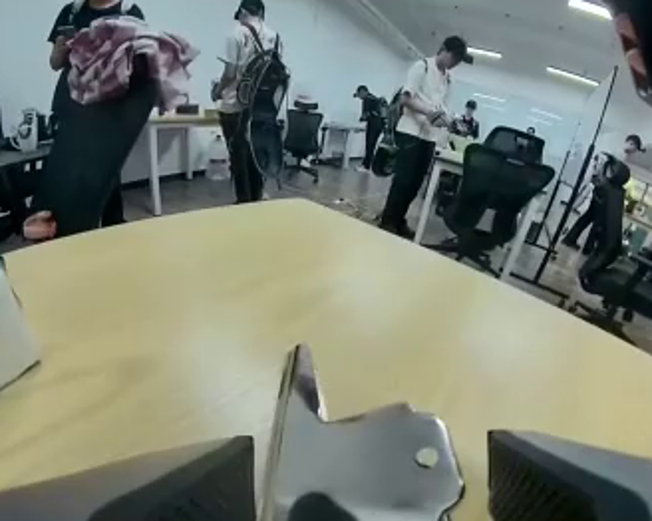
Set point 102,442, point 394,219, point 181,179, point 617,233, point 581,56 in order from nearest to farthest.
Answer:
point 102,442
point 617,233
point 394,219
point 181,179
point 581,56

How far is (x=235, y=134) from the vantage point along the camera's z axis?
203.7 cm

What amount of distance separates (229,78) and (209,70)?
145.2 cm

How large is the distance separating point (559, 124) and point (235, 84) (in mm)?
5885

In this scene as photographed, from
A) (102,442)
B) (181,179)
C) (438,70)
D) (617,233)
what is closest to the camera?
(102,442)

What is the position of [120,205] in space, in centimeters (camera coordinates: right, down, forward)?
(-123.2, -33.8, 165.2)

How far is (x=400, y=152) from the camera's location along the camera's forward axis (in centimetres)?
224.2

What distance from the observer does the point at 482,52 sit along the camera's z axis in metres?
4.70

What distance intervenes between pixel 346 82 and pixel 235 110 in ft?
11.75

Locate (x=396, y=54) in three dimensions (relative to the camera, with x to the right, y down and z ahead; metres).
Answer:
(1.368, -4.381, 5.610)

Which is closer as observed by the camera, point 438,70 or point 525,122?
point 438,70

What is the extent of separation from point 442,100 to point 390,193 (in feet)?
2.81

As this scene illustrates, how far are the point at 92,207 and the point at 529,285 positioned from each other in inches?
96.24

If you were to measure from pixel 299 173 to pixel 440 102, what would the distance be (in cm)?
250.1

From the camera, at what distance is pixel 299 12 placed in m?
3.40

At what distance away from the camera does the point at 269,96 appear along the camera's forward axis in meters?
2.01

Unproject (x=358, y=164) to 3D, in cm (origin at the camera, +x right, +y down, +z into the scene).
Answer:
(60.8, -187.3, 567.7)

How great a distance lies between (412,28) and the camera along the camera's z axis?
4792mm

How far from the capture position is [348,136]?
506.8 cm

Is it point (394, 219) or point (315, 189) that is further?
point (315, 189)

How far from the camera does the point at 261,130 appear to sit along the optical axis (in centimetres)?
208.5

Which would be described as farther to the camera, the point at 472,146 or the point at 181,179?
the point at 181,179

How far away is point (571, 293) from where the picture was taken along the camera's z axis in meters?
1.87
